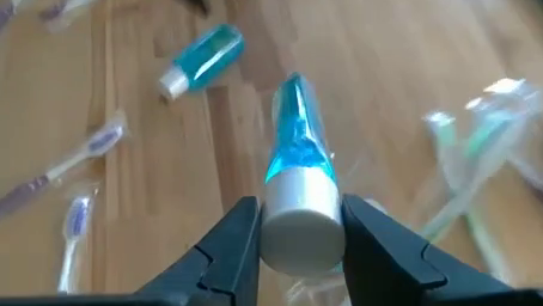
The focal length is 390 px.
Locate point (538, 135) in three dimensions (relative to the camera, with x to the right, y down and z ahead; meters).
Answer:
(0.251, -0.016, 0.365)

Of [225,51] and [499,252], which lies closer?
[499,252]

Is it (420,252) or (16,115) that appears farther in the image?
(16,115)

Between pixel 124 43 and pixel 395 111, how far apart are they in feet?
0.856

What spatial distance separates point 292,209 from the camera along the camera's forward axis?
7.8cm

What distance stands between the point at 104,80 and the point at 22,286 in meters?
0.175

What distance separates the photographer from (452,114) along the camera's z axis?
365 millimetres

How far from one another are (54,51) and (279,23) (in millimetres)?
215

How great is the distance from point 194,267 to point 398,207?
27.6 cm

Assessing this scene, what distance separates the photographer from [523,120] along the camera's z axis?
0.371 meters

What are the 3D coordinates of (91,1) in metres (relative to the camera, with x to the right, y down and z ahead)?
(-0.179, -0.151, 0.377)

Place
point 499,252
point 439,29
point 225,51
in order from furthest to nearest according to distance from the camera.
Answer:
point 439,29, point 225,51, point 499,252

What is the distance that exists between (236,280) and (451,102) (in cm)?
36.4

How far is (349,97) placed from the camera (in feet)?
1.184

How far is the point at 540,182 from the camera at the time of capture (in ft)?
1.111

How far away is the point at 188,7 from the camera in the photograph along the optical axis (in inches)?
15.33

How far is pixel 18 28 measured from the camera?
13.89 inches

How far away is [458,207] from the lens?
12.58 inches

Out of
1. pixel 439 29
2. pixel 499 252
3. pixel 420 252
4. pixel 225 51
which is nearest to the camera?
pixel 420 252

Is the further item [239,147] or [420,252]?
[239,147]

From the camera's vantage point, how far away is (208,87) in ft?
1.141

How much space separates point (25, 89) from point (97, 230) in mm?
147

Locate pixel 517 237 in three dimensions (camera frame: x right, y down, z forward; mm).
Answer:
(197, 67, 313)
